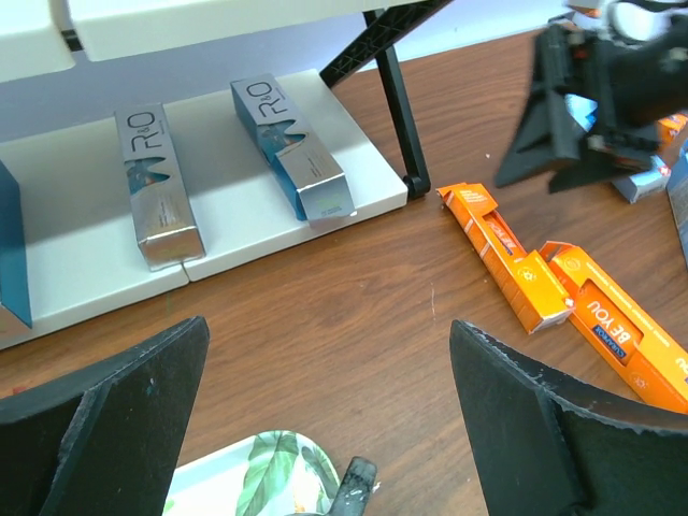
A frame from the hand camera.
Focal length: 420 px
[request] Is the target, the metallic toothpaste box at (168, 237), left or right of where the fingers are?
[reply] left
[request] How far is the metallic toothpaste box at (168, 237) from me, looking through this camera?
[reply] about 13.1in
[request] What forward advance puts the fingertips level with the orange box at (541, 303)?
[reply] about 4.9in
